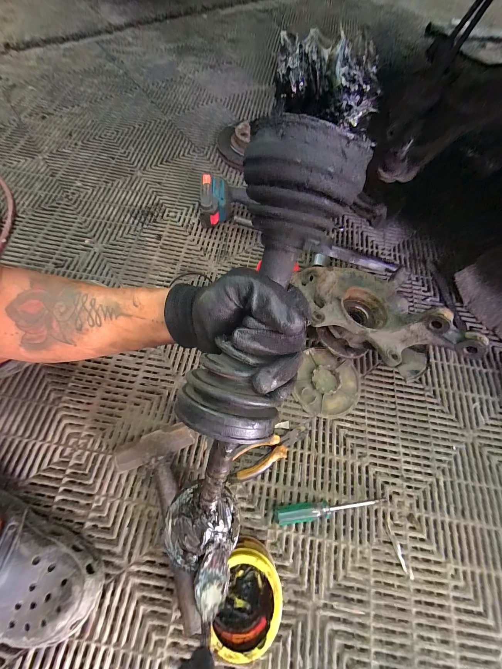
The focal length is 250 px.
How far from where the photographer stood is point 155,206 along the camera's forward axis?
2.113 feet

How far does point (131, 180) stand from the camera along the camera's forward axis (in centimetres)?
67.2

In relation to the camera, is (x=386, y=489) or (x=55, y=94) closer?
(x=386, y=489)

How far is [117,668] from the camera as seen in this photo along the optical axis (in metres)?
0.329

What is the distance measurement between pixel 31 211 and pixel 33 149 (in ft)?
0.756

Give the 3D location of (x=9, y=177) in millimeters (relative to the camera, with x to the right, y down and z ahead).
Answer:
(-624, -407, 638)

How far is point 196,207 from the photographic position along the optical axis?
645mm

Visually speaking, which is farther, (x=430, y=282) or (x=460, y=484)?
(x=430, y=282)

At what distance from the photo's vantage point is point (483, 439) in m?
0.458

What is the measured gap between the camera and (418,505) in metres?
0.411

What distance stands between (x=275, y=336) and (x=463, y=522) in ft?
1.632

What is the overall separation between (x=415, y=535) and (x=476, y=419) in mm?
245

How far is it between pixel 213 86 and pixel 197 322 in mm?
991

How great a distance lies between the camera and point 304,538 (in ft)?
1.297

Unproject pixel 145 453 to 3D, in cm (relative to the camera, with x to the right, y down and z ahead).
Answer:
(-16.6, 18.7, 39.1)

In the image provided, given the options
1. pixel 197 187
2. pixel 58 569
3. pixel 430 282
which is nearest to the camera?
pixel 58 569

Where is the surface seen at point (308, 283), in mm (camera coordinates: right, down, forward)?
(117, -104, 505)

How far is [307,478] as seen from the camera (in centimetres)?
42.9

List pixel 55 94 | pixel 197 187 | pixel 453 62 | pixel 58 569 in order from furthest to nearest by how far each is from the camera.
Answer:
pixel 55 94
pixel 197 187
pixel 453 62
pixel 58 569

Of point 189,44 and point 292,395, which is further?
point 189,44

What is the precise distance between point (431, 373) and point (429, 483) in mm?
203

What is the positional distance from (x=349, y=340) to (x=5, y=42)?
143.5 cm

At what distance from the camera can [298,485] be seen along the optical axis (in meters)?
0.424
